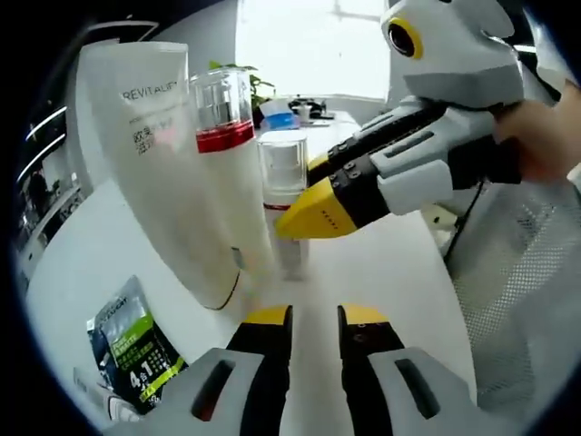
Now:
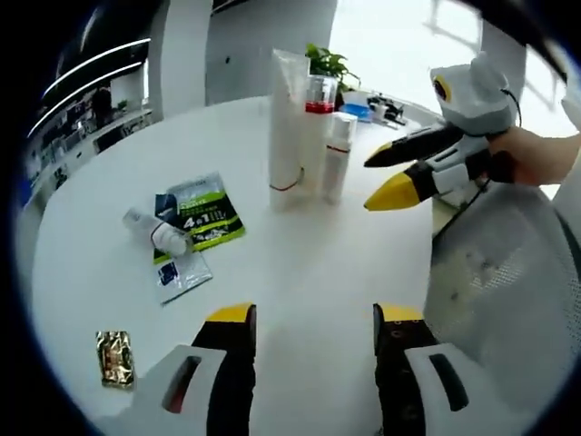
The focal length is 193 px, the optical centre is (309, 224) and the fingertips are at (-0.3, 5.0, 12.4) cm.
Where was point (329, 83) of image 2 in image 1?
[232, 83]
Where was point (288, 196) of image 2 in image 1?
[236, 298]
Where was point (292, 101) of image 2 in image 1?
[161, 142]
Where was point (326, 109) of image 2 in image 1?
[240, 134]
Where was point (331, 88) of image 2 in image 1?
[240, 92]
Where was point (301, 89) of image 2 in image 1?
[182, 111]
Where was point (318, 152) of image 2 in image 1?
[249, 214]
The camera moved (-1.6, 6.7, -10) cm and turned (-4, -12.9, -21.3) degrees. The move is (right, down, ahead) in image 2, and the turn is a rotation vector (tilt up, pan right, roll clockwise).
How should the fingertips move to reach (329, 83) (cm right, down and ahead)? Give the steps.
Same point in image 1: (232, 83)
Lens distortion: too large to triangulate
Depth ≈ 18.4 cm
Right of the camera ≈ 2.3 cm
Down from the camera ≈ -16.8 cm
From the fingertips = (right, down, depth) - fingertips = (2.3, -16.8, 18.4) - (-0.3, 5.0, 12.4) = (2.6, -21.8, 6.0) cm
Would the fingertips close on that exact spot? no
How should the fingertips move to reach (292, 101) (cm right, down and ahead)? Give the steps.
Same point in image 1: (161, 142)
Lens distortion: too large to triangulate
Depth ≈ 15.8 cm
Right of the camera ≈ -1.6 cm
Down from the camera ≈ -11.8 cm
From the fingertips = (right, down, depth) - fingertips = (-1.6, -11.8, 15.8) - (-0.3, 5.0, 12.4) = (-1.3, -16.8, 3.4) cm
Would the fingertips close on that exact spot? no
